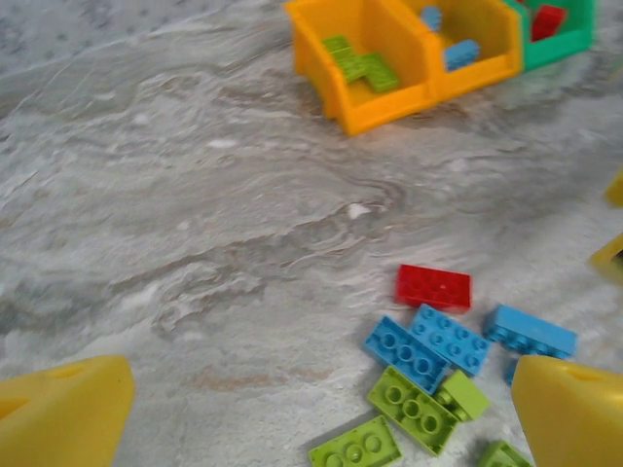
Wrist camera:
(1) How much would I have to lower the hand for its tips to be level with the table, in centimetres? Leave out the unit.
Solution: 23.8
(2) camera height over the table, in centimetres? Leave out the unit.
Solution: 33.6
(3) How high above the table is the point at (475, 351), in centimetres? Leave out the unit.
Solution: 1.9
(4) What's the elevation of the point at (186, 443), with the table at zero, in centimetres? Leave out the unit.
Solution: 0.0
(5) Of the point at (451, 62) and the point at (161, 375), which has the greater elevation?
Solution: point at (451, 62)
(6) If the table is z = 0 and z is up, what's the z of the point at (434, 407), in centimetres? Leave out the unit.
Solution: 1.6
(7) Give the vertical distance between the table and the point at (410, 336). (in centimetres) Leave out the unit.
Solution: 2.0
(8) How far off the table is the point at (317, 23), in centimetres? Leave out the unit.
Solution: 5.2
